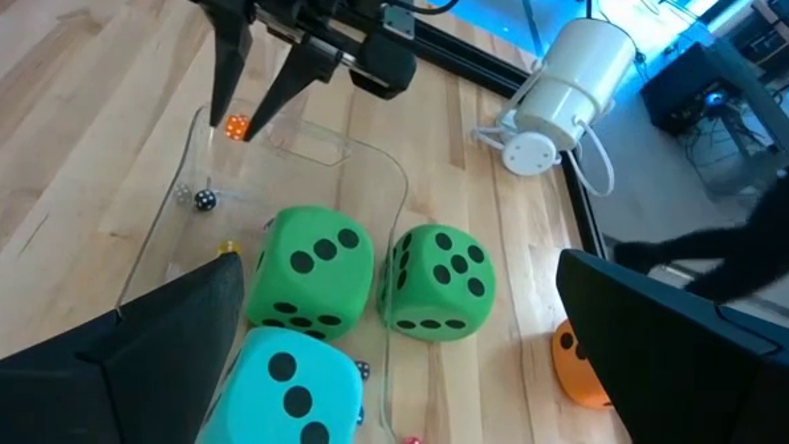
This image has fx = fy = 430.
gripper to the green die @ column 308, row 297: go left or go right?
left
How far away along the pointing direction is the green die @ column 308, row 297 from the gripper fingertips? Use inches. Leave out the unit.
6.0
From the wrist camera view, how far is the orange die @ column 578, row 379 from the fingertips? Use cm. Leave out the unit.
39.1
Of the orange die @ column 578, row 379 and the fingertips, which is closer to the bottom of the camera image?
the orange die @ column 578, row 379
